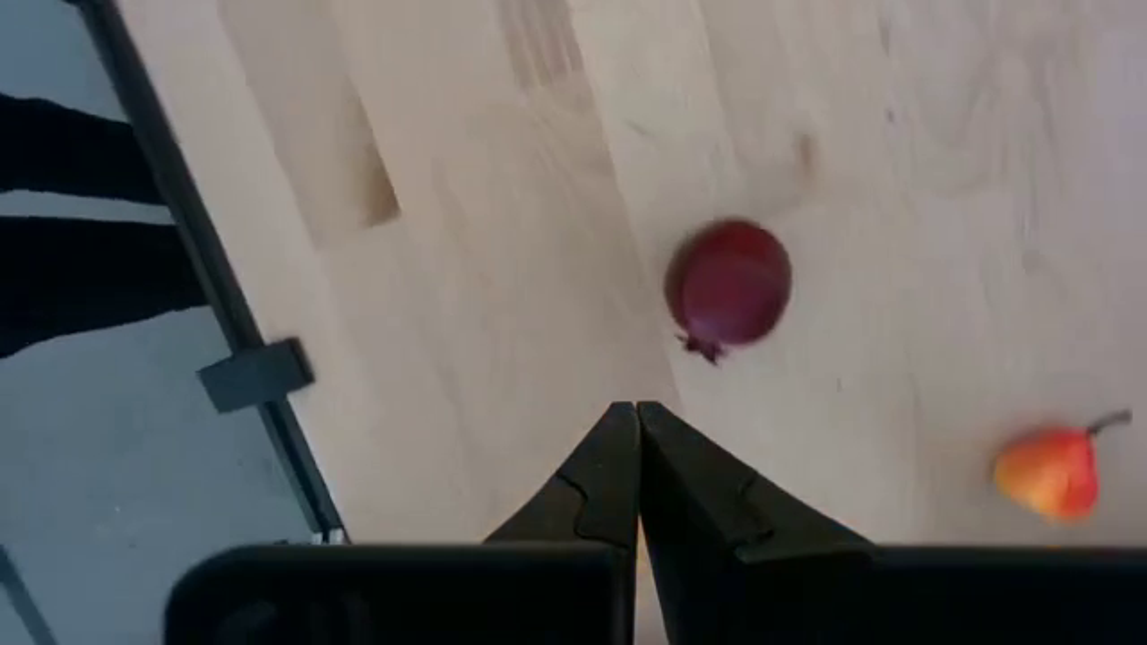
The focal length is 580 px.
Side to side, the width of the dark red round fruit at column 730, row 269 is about 0.05m.
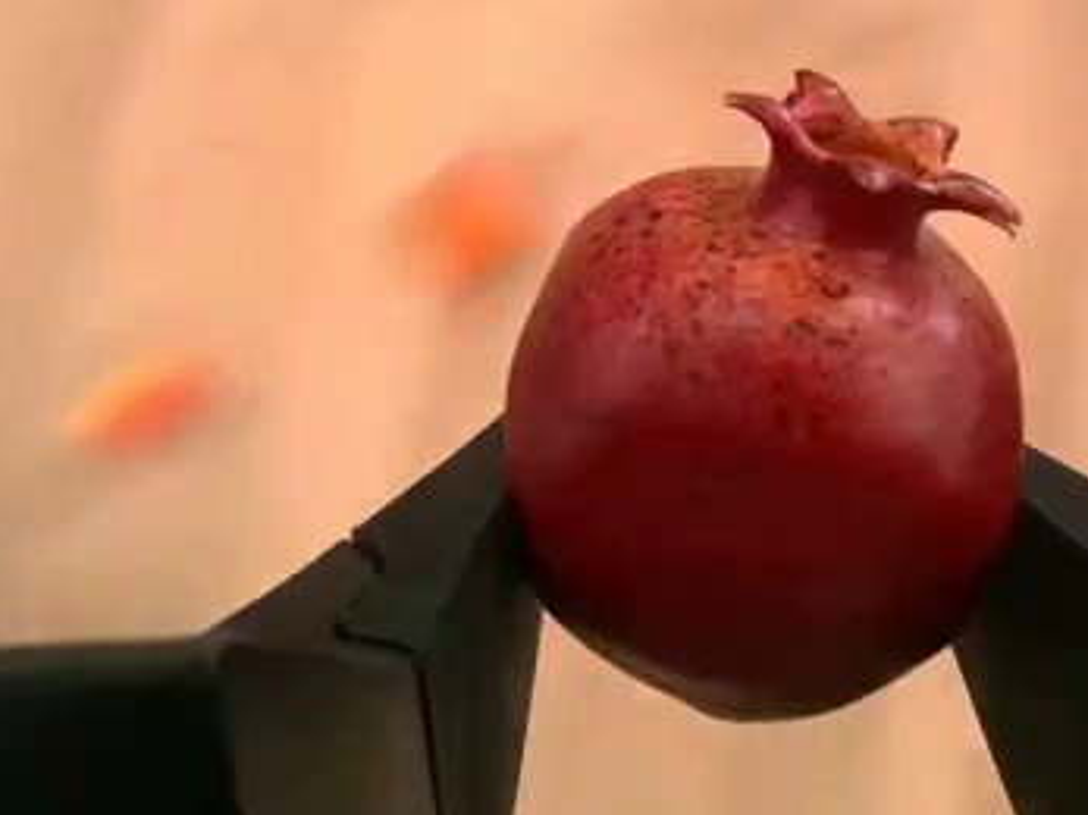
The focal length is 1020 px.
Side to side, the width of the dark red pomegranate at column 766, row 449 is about 0.04m.
